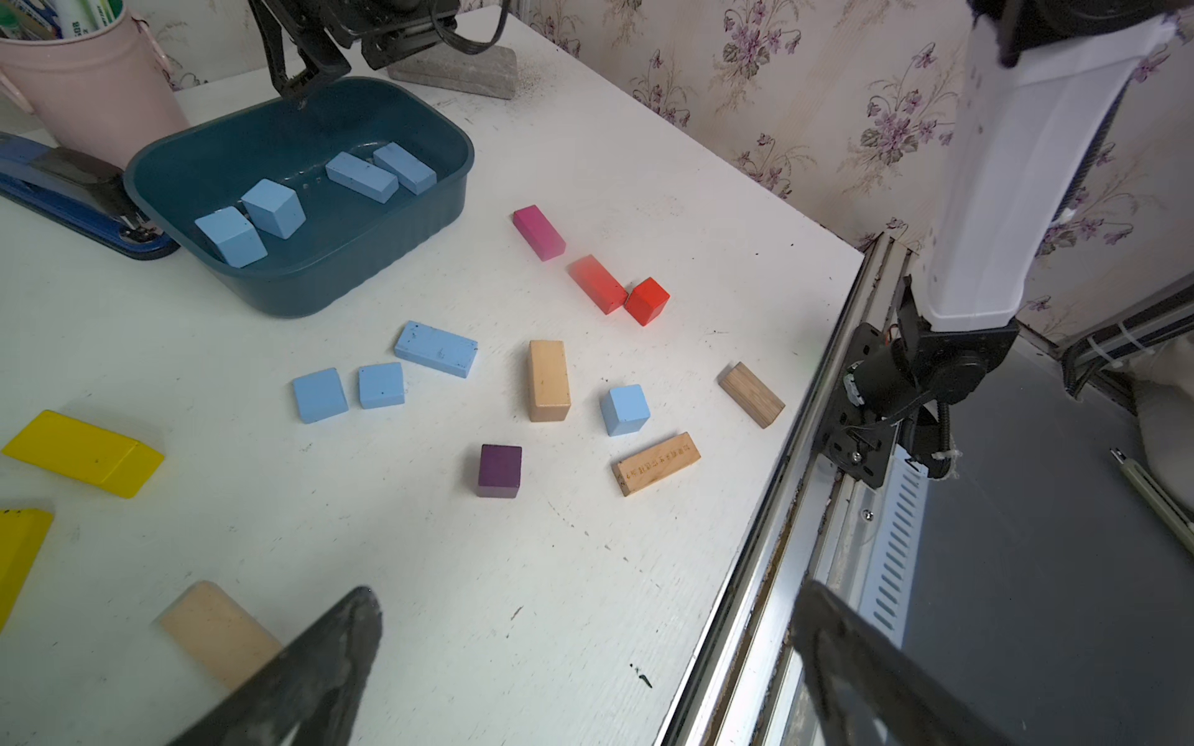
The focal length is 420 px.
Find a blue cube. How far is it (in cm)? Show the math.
Pixel: (624, 405)
Edges: (619, 387), (630, 432)
Size in pixels = √((630 - 619)² + (432 - 387)²) = 46 px
Actual size ≈ 3.7 cm
Depth = focal length · actual size / size in pixels = 420 · 3.7 / 46 = 33.8 cm
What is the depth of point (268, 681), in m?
0.07
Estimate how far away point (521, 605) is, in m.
0.29
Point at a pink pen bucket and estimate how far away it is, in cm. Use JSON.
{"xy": [93, 84], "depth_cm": 30.6}
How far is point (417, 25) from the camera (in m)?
0.26
